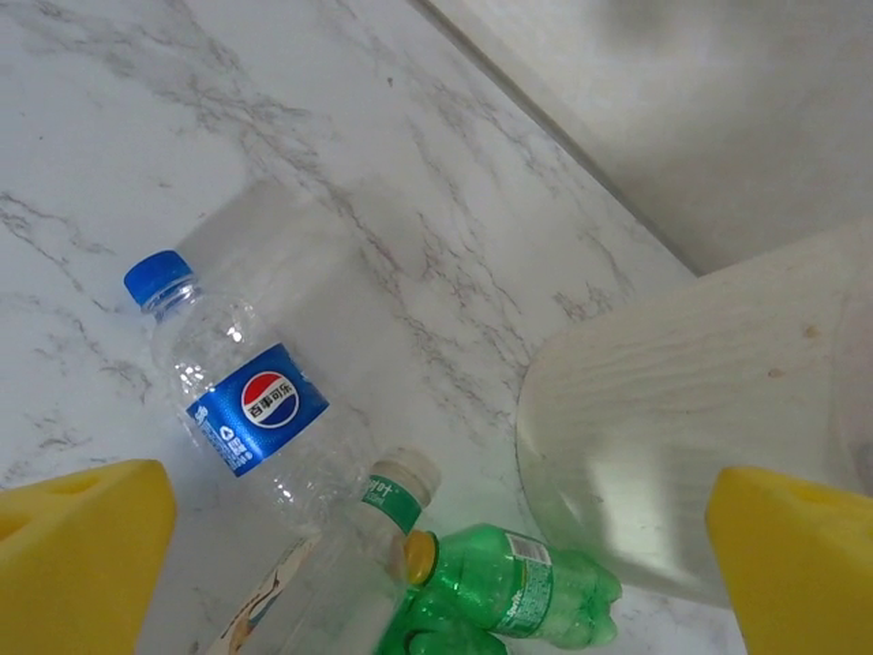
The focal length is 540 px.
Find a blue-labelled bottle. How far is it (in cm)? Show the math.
Location: (292, 446)
Opposite edges: (133, 267), (339, 498)
Span in pixels = sqrt((339 - 133)**2 + (498 - 267)**2) = 310 px
Real span ~ 15.8 cm
Distance = focal length * real span / span in pixels = 540 * 15.8 / 310 = 27.5 cm
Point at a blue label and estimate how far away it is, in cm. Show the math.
Location: (262, 405)
Opposite edges: (212, 444), (303, 374)
Span in pixels = sqrt((303 - 212)**2 + (444 - 374)**2) = 115 px
Real span ~ 5.3 cm
Distance = focal length * real span / span in pixels = 540 * 5.3 / 115 = 24.9 cm
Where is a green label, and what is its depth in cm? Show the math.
Location: (386, 494)
Opposite edges: (369, 484), (415, 519)
Span in pixels = sqrt((415 - 369)**2 + (519 - 484)**2) = 58 px
Real span ~ 3.2 cm
Distance = focal length * real span / span in pixels = 540 * 3.2 / 58 = 29.8 cm
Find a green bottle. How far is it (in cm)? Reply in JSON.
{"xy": [516, 587], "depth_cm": 31.3}
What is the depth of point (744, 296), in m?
0.304
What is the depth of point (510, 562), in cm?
32.0
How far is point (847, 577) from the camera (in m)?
0.064
